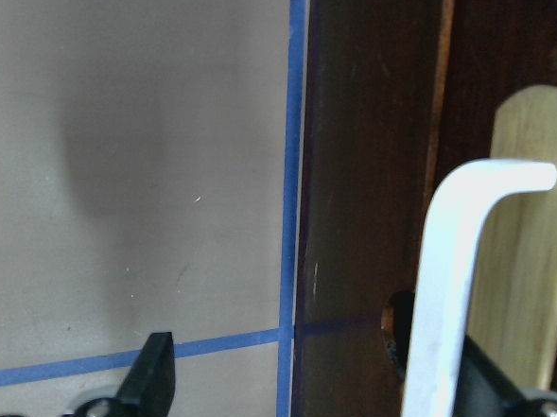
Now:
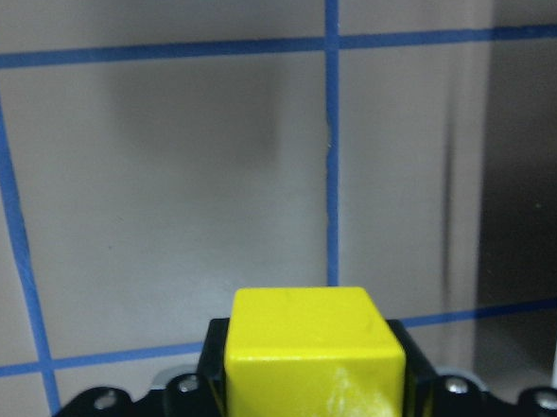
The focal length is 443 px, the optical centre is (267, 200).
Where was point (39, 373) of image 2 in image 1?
out of view
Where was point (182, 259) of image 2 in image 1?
out of view
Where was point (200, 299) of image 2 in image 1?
out of view
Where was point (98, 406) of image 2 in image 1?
on the gripper
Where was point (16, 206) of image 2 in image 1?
out of view
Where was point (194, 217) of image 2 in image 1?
out of view
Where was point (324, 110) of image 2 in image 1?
out of view
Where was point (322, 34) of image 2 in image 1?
out of view
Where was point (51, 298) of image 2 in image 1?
out of view
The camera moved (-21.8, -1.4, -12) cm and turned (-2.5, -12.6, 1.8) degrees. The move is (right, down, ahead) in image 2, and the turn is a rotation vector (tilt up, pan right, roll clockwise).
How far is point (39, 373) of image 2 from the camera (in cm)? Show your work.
Same point in image 1: out of view, so can't triangulate
Estimated depth ≈ 37.5 cm
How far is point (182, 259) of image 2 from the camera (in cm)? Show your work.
Same point in image 1: out of view, so can't triangulate
Estimated depth ≈ 36.3 cm
